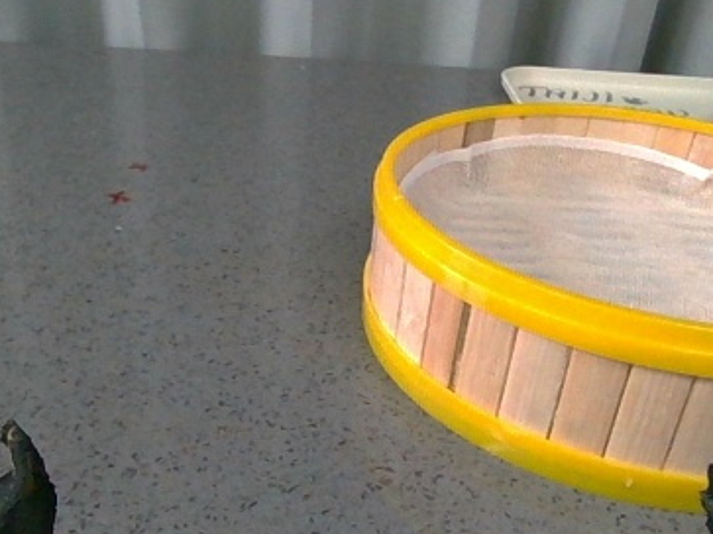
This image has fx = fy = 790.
Q1. By how much should the gripper move forward to bring its tips level with the basket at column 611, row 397? No need to be exact.
A1. approximately 12 cm

Q2. How far does the basket sit to either side of the jaws? No need to be exact.
A2. right: 8 cm

